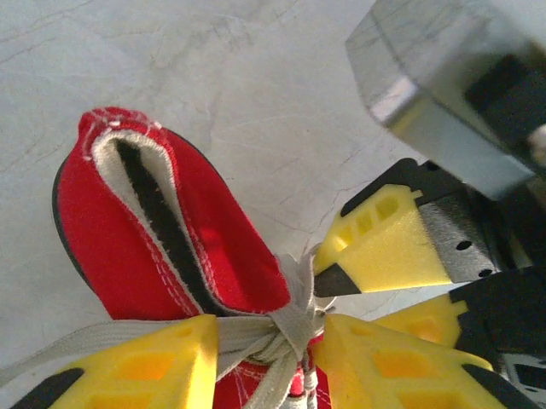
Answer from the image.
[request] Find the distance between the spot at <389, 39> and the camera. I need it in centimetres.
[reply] around 6.5 centimetres
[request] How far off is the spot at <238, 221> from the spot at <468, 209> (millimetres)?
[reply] around 83 millimetres
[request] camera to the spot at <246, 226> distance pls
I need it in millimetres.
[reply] around 138 millimetres
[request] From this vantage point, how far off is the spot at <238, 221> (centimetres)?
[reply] around 13.4 centimetres
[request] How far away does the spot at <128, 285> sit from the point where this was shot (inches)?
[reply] around 4.2 inches
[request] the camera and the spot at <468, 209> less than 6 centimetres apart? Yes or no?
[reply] no
